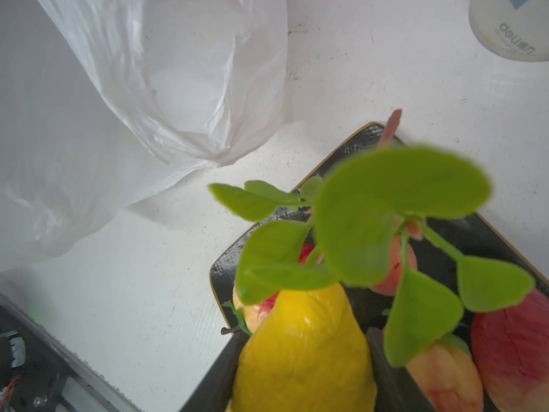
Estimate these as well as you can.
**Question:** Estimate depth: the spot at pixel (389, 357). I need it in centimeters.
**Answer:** about 7.5 centimeters

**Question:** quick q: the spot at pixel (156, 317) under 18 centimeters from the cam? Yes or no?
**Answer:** no

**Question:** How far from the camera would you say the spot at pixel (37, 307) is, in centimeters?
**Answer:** about 30.4 centimeters

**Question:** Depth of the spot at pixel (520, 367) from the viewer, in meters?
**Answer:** about 0.103 meters

